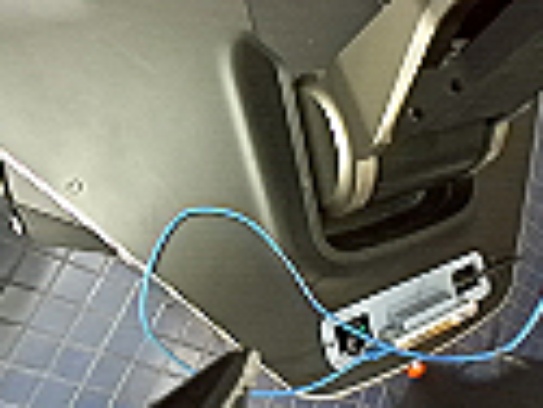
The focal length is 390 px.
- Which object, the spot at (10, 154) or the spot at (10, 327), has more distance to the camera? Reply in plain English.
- I'd go with the spot at (10, 327).
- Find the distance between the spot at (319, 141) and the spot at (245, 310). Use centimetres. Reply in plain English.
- Just about 16.0 cm.
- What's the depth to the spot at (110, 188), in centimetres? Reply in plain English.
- I'd say 31.6 cm.
